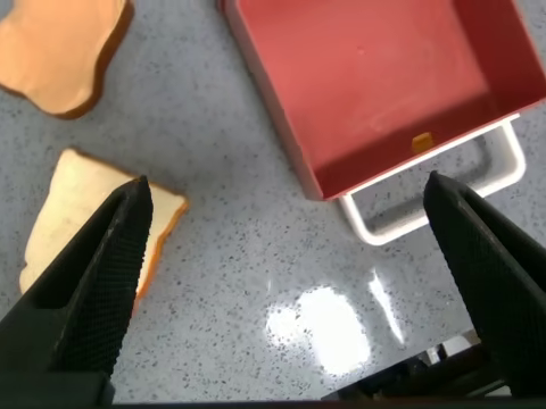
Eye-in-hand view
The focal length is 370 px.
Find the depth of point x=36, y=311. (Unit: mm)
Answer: 69
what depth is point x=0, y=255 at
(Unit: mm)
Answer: 303
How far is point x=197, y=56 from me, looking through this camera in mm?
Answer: 321
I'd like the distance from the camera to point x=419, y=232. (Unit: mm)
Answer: 330
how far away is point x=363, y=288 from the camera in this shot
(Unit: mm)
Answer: 325
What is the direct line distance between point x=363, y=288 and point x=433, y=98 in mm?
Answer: 181
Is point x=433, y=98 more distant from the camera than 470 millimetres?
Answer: Nope
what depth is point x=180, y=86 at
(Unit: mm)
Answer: 319
